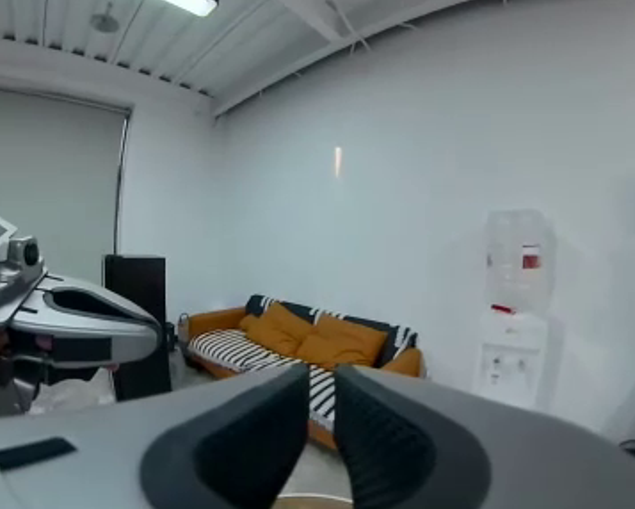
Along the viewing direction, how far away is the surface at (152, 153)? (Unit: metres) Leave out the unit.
2.61
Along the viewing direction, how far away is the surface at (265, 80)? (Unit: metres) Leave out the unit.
2.35
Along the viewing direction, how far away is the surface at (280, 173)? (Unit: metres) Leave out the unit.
2.47
